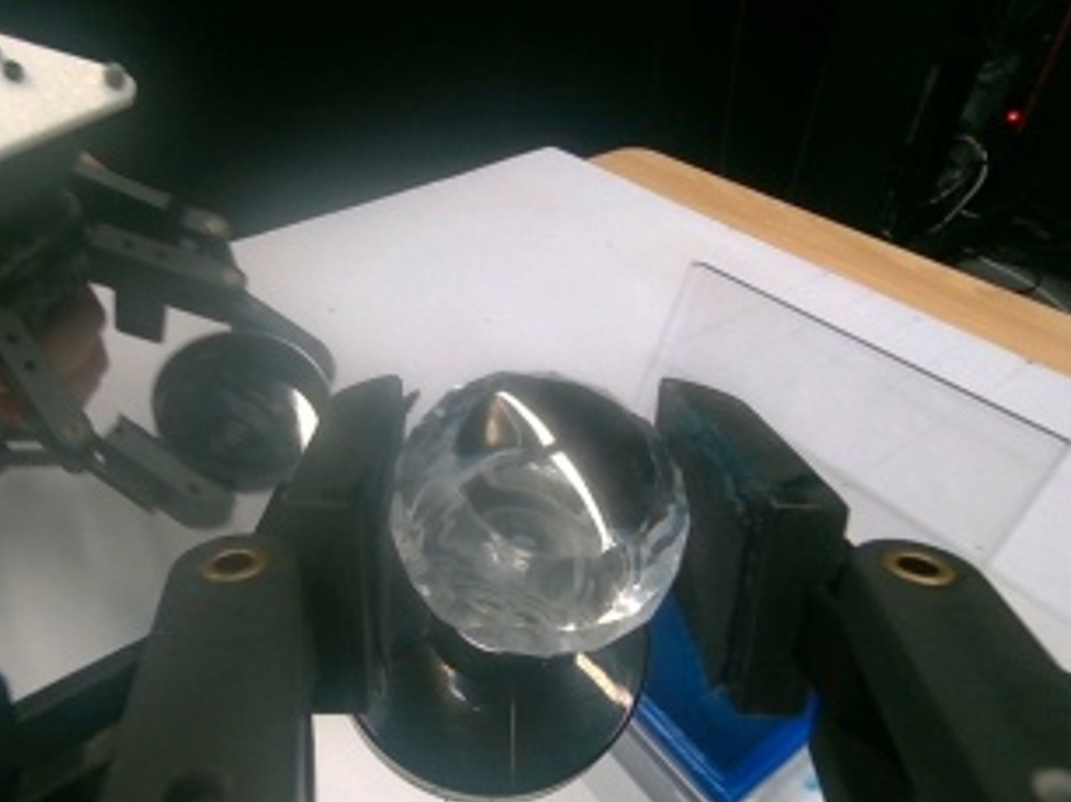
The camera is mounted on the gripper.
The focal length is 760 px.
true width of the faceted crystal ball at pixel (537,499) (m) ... 0.034
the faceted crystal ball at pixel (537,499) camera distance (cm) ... 8.8
